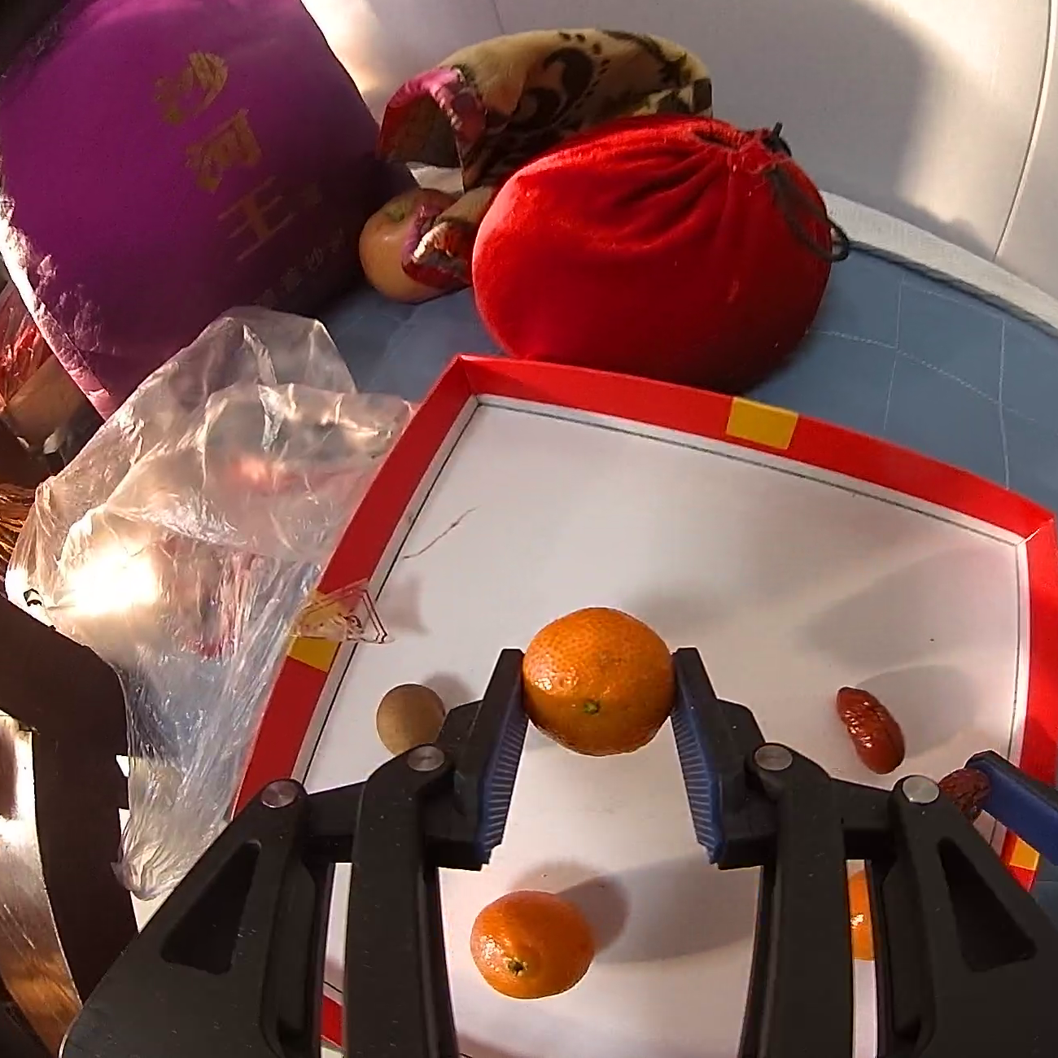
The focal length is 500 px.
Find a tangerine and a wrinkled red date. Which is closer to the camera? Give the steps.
Tangerine: pixel (597, 670), depth: about 9.9 cm
Wrinkled red date: pixel (877, 736), depth: about 13.0 cm
Compare the depths: 9.9 < 13.0
Closer: tangerine
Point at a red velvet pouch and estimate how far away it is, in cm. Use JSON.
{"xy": [670, 247], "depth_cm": 16.4}
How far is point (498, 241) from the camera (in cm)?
19.2
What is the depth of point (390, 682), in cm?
16.3
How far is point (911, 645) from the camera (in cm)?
15.3
